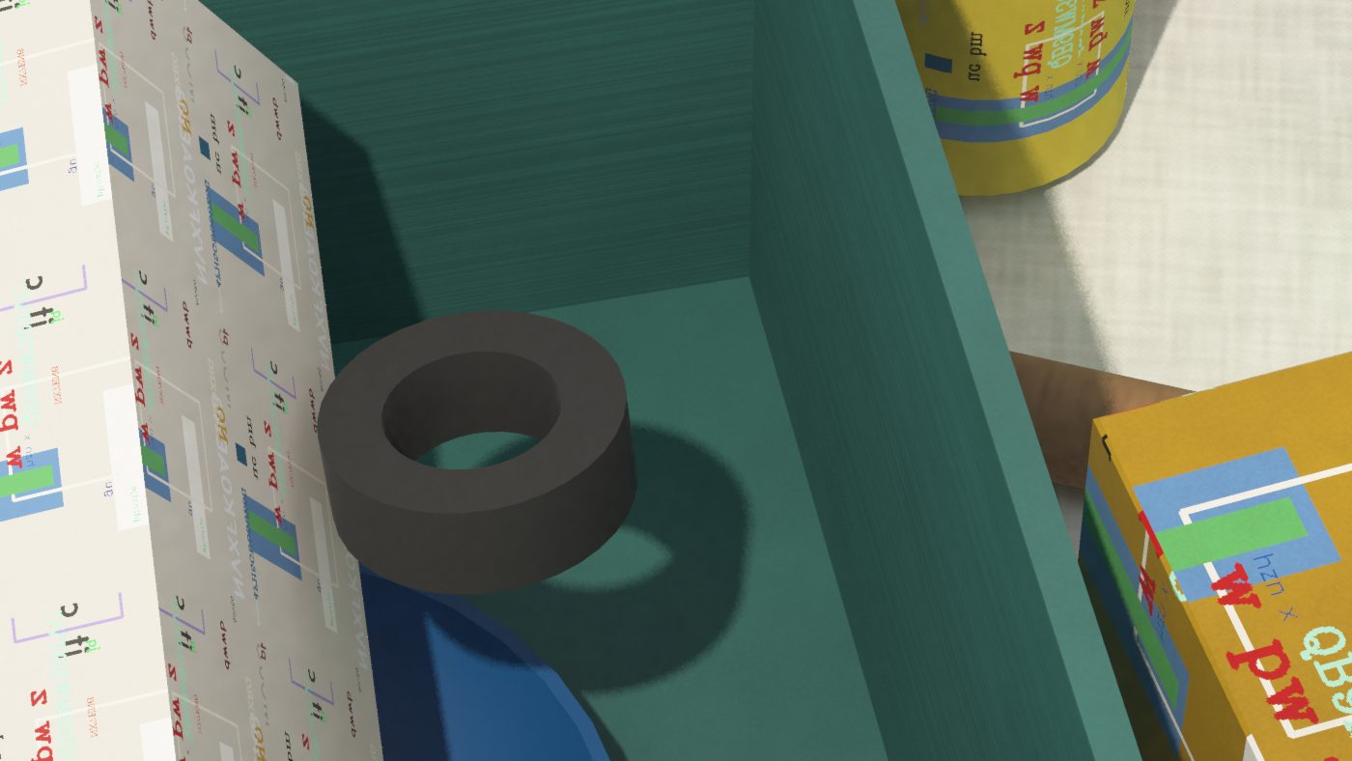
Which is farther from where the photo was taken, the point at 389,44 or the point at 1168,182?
the point at 1168,182

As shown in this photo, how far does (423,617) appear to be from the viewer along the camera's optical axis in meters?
0.996

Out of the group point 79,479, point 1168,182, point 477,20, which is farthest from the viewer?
point 1168,182

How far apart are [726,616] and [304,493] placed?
0.156m

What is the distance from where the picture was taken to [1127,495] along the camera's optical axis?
2.862 feet

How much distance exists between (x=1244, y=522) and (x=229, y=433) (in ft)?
0.568

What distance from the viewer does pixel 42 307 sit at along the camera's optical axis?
0.841 m

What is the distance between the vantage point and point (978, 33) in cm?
105.9

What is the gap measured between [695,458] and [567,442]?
0.559ft

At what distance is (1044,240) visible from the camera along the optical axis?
3.606ft

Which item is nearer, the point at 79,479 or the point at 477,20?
the point at 79,479

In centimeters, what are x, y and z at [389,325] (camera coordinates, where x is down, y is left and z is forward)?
(-1.1, 6.0, 107.6)

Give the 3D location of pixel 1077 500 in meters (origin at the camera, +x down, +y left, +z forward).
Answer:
(0.025, -0.083, 1.056)

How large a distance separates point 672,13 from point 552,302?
88mm

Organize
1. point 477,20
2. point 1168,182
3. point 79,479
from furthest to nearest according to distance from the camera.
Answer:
1. point 1168,182
2. point 477,20
3. point 79,479

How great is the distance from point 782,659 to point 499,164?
11.7 cm

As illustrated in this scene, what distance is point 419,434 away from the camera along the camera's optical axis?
3.010 feet

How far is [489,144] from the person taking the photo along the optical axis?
103.8 cm

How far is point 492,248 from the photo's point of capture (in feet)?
3.490

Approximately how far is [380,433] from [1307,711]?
0.171 meters

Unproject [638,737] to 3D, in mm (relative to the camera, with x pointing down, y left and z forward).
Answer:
(71, 7, 1015)

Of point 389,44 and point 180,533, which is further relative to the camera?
point 389,44

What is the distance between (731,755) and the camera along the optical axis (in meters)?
1.012
